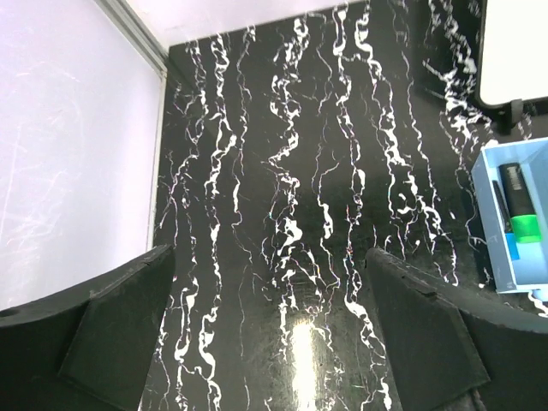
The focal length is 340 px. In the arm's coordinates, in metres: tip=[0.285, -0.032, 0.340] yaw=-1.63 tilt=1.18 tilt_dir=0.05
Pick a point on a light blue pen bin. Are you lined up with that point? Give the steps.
Light blue pen bin: pixel (524, 274)
Where the gripper would land if lowered straight down: (334, 292)
Offset right in the picture ≈ 0.231 m
Offset up in the picture ≈ 0.019 m
Picture right, in the arm's axes = (cos(yaw), sin(yaw)) = (cos(-1.63), sin(-1.63)) = (-0.059, -0.998)
Picture up, in the arm's axes = (-sin(yaw), cos(yaw)) = (0.998, -0.059)
Move = offset right × picture right + offset up × picture up = 0.231 × (-0.059, -0.998) + 0.019 × (0.998, -0.059) = (0.005, -0.232) m
Goal = tip + move = (0.285, -0.032) + (0.005, -0.232) = (0.290, -0.264) m
Distance to move = √(0.005² + (-0.232)²) = 0.232 m
Lined up (within 0.02 m)? 0.232 ≥ 0.02, so no
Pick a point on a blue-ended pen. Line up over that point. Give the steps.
Blue-ended pen: pixel (515, 247)
Where the gripper would land if lowered straight down: (334, 292)
Offset right in the picture ≈ 0.223 m
Offset up in the picture ≈ 0.050 m
Picture right, in the arm's axes = (cos(yaw), sin(yaw)) = (cos(-1.63), sin(-1.63)) = (-0.059, -0.998)
Picture up, in the arm's axes = (-sin(yaw), cos(yaw)) = (0.998, -0.059)
Move = offset right × picture right + offset up × picture up = 0.223 × (-0.059, -0.998) + 0.050 × (0.998, -0.059) = (0.037, -0.226) m
Goal = tip + move = (0.285, -0.032) + (0.037, -0.226) = (0.322, -0.258) m
Distance to move = √(0.037² + (-0.226)²) = 0.229 m
Already lined up (within 0.02 m)? 0.229 ≥ 0.02, so no
